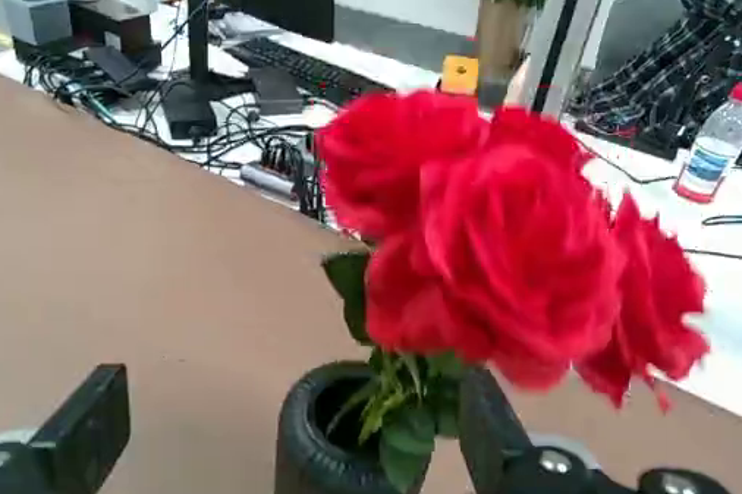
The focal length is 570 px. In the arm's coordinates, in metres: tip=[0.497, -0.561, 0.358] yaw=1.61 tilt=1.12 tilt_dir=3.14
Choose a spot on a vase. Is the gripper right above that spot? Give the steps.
Vase: at (333, 488)
Where the gripper would land: below the picture
Offset right in the picture ~ 0.027 m
Offset up in the picture ~ 0.065 m
Picture right, in the arm's axes = (cos(yaw), sin(yaw)) = (cos(1.61), sin(1.61)) = (-0.039, 0.999)
Picture up, in the arm's axes = (-sin(yaw), cos(yaw)) = (-0.999, -0.039)
Move = offset right * picture right + offset up * picture up = 0.027 * (-0.039, 0.999) + 0.065 * (-0.999, -0.039) = (-0.066, 0.024) m
Target = tip + move = (0.497, -0.561) + (-0.066, 0.024) = (0.431, -0.537) m
Distance to move = sqrt((-0.066)**2 + 0.024**2) = 0.070 m
Lined up (within 0.02 m)? 0.070 >= 0.02, so no
